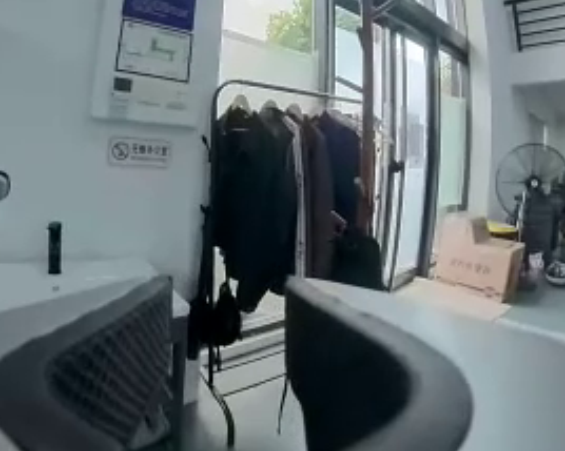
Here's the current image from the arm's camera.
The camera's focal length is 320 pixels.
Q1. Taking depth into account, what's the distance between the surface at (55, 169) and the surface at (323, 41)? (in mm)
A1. approx. 1776 millimeters

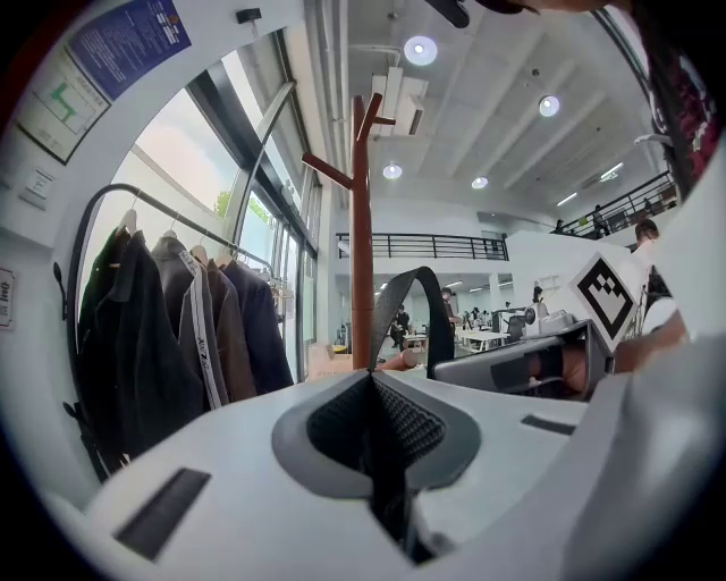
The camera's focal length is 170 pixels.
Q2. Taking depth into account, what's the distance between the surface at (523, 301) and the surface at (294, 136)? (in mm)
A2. approx. 7371 millimeters

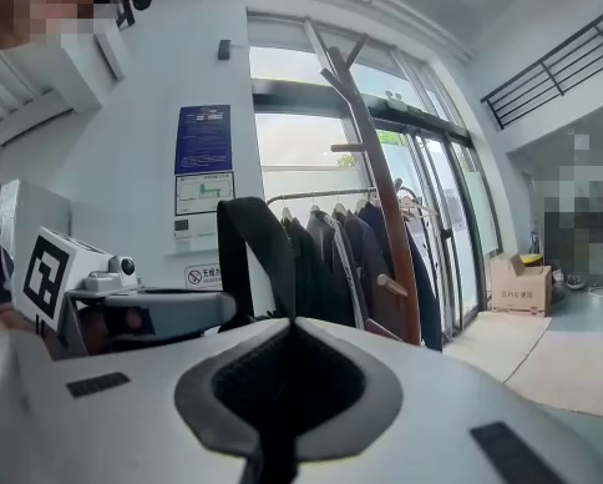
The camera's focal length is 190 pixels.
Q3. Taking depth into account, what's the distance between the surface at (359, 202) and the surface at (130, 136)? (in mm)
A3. approx. 1368 millimeters

